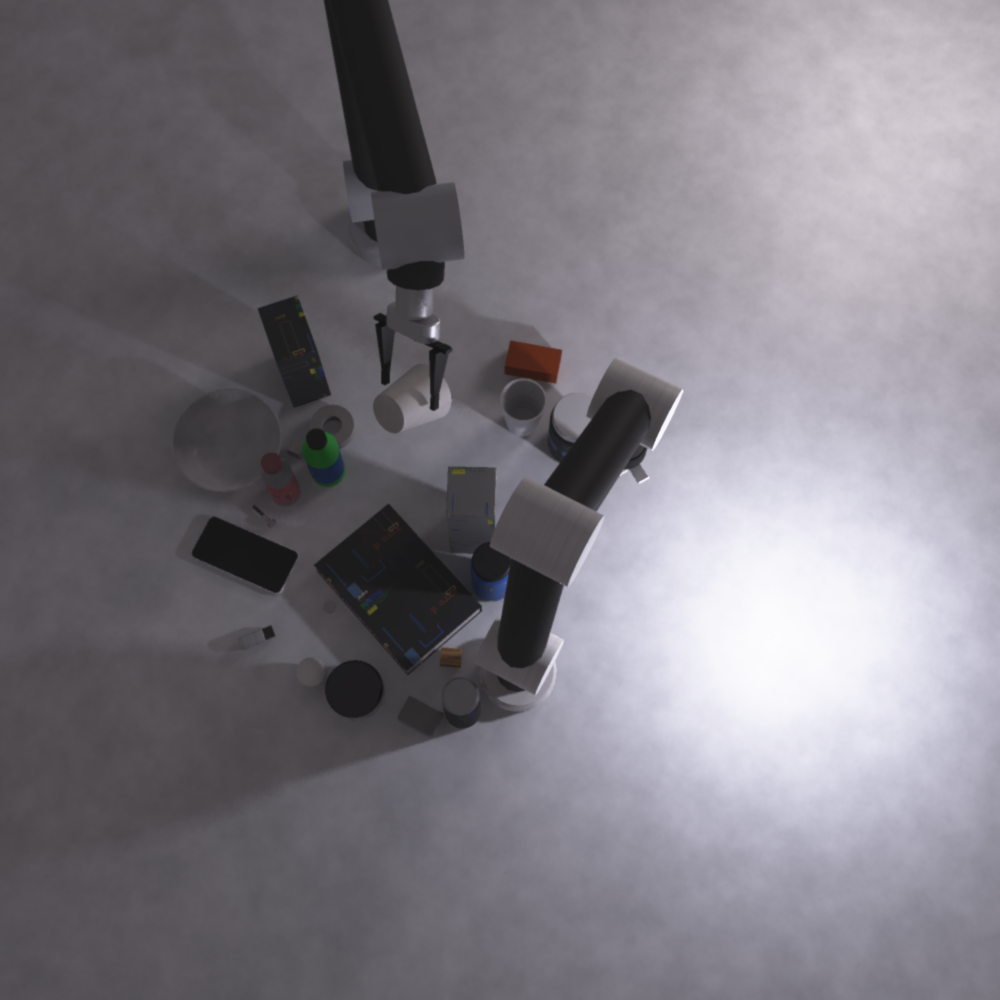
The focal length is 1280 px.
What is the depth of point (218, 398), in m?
2.003
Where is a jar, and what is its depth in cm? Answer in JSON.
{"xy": [489, 573], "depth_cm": 182.5}
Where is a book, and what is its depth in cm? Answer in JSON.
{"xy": [398, 588], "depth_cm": 191.0}
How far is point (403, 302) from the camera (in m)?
1.627
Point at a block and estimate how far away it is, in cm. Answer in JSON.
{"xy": [533, 361], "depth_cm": 202.9}
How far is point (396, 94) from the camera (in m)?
1.566
